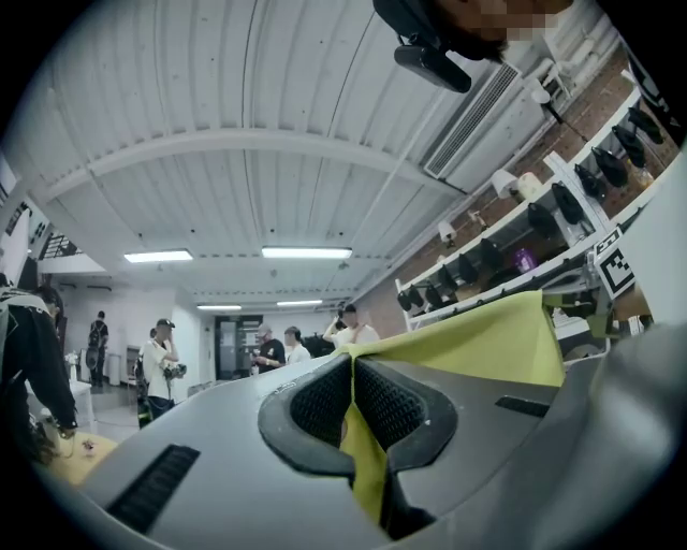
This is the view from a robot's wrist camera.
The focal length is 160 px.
The depth of pixel 308,241 is 2.37 metres.
Between pixel 430,226 and pixel 465,145, the lens is nearest to pixel 465,145.
Comparing how far pixel 324,181 and pixel 240,341 are from the camera, the nearer is pixel 324,181.
As the crow flies, pixel 250,337 to pixel 240,341 is 0.31 metres.
